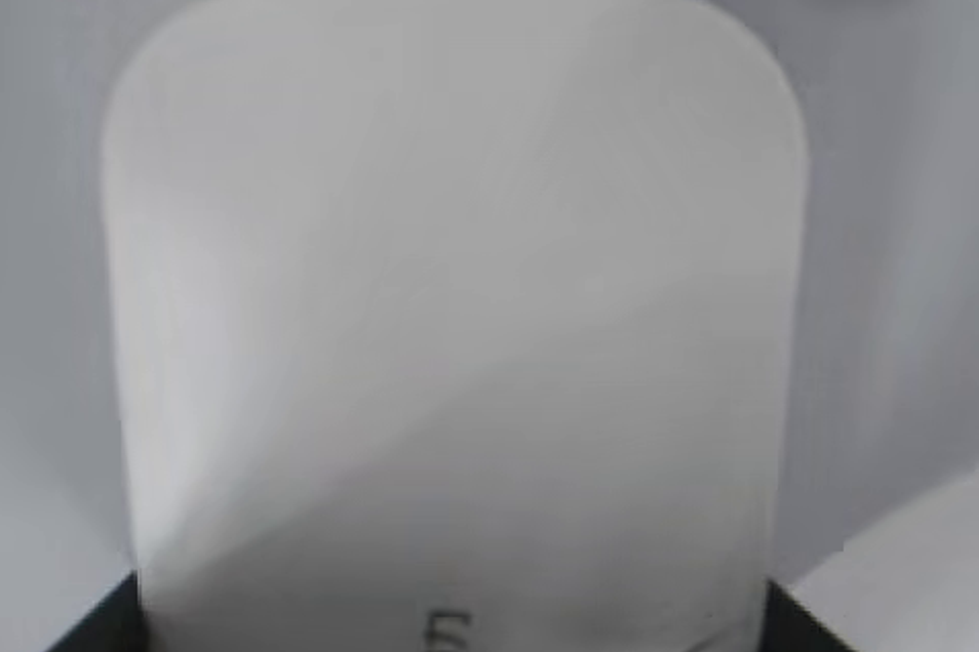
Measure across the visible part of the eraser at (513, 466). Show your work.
Actual size ≈ 6.1 cm
Endpoints: (128, 466), (778, 466)
Size in pixels = 778 - 128 = 650 px
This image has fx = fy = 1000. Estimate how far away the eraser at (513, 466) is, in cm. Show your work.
Distance from the camera = focal length * actual size / size in pixels = 1000 * 6.1 / 650 = 9.4 cm
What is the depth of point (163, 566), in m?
0.099
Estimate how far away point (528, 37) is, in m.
0.083
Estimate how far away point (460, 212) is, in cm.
8.7
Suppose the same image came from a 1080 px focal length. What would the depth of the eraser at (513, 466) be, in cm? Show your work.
Distance from the camera = focal length * actual size / size in pixels = 1080 * 6.1 / 650 = 10.1 cm
